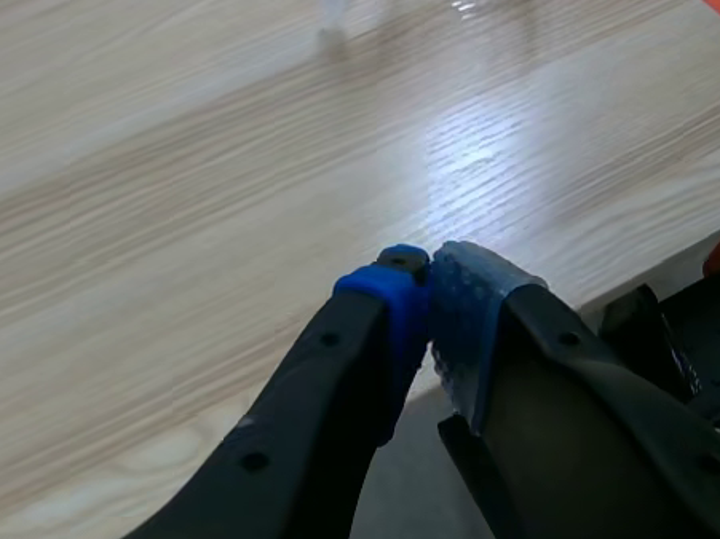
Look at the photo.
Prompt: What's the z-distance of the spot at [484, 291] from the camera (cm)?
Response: 10.5 cm.

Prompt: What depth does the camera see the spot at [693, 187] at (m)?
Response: It's roughly 0.275 m from the lens.

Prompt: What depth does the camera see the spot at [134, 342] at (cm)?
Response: 28.3 cm, roughly.

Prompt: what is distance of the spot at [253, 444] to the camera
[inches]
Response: Roughly 2.8 in from the viewpoint.

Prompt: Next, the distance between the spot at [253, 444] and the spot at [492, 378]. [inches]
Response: Estimated: 1.9 in.

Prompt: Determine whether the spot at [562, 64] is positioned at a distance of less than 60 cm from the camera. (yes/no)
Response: Yes

